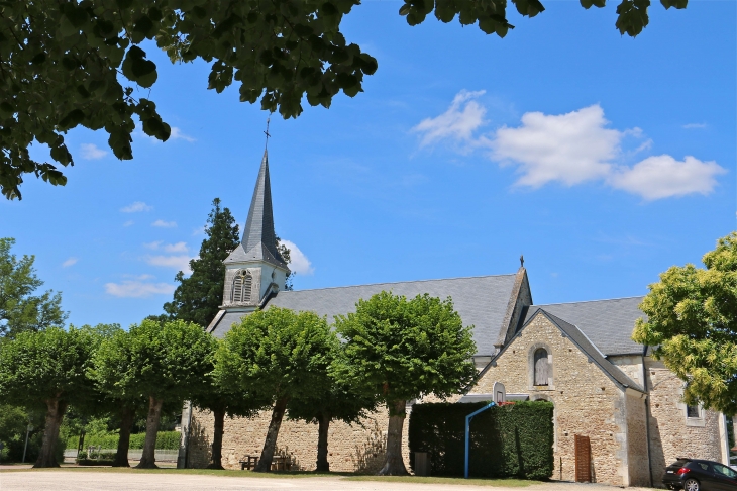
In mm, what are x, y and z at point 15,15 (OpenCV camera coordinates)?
(-2390, -1556, 4438)

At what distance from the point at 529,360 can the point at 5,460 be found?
2983cm

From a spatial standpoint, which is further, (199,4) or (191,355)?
(191,355)

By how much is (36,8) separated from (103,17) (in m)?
1.65

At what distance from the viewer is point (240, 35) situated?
415cm

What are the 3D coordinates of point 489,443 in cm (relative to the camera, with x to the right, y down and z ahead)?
(463, 758, 2517)

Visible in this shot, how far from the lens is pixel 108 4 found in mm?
3787

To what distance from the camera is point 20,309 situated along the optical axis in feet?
138

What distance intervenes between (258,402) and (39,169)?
2723 centimetres

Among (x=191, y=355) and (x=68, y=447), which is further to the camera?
(x=68, y=447)

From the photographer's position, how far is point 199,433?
3812 cm

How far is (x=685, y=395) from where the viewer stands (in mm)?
22516

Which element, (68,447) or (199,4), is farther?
(68,447)

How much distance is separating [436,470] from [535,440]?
4.33 meters

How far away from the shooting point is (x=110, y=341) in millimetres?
30531

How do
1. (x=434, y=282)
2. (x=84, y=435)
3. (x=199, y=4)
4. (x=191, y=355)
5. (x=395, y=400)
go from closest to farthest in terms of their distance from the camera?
(x=199, y=4) → (x=395, y=400) → (x=191, y=355) → (x=434, y=282) → (x=84, y=435)

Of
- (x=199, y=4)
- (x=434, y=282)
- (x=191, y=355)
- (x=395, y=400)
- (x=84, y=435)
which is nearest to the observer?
(x=199, y=4)

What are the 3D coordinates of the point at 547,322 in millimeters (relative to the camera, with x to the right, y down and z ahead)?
(7778, 3352, 28438)

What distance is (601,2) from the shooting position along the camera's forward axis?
4094 millimetres

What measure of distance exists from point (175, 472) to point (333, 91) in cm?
2364

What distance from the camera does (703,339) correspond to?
21.5 metres

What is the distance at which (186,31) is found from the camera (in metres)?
4.14

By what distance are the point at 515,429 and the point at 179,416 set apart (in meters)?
40.8
